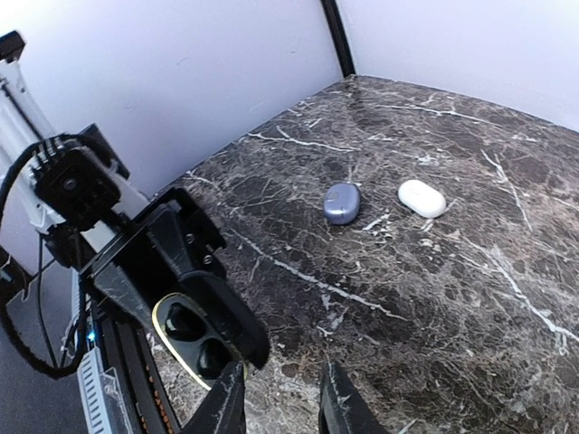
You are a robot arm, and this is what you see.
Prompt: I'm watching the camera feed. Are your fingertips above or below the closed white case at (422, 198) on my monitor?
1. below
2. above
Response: 1.

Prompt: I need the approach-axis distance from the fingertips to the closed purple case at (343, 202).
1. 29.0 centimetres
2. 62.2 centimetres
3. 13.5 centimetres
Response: 1.

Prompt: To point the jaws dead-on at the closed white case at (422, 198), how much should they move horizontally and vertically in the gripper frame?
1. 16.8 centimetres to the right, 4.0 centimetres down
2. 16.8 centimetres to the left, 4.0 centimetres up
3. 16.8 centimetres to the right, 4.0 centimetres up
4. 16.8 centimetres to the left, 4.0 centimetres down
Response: 1.

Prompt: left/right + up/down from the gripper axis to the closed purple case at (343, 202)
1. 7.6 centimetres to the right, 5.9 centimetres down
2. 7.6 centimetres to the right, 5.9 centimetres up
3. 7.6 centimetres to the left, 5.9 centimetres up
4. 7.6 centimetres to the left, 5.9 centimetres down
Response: 1.

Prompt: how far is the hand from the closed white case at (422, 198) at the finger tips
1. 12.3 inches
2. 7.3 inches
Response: 1.

